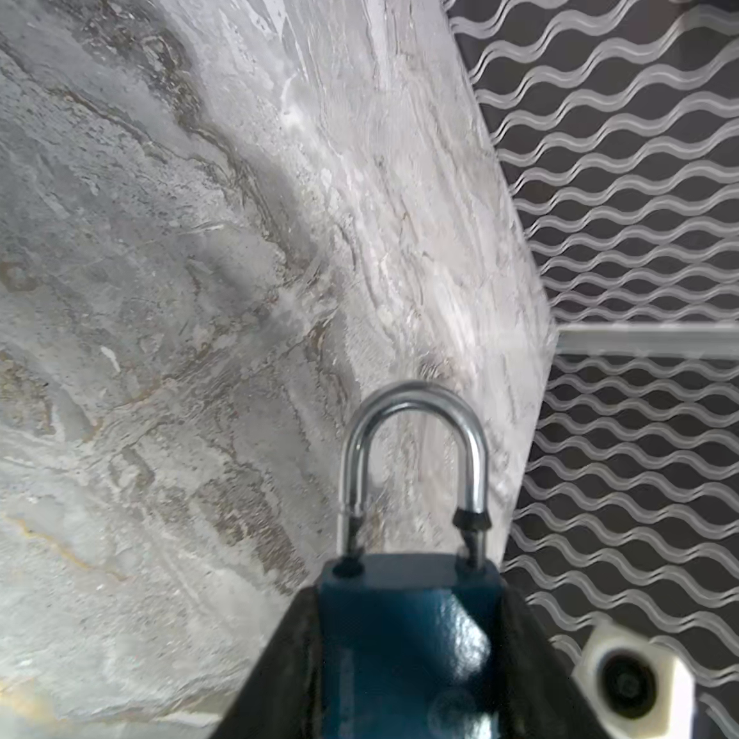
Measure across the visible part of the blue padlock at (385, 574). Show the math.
True size ~ 3.4 cm
Opposite edges: (322, 574), (499, 574)
Apparent size = 499 - 322 = 177 px
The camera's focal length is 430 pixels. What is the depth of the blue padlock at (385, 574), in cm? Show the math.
Depth = focal length * true size / apparent size = 430 * 3.4 / 177 = 8.3 cm
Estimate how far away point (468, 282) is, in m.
0.530
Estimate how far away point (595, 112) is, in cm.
53.4
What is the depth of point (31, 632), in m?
0.204
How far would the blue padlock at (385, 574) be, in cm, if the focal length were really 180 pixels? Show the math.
Depth = focal length * true size / apparent size = 180 * 3.4 / 177 = 3.5 cm
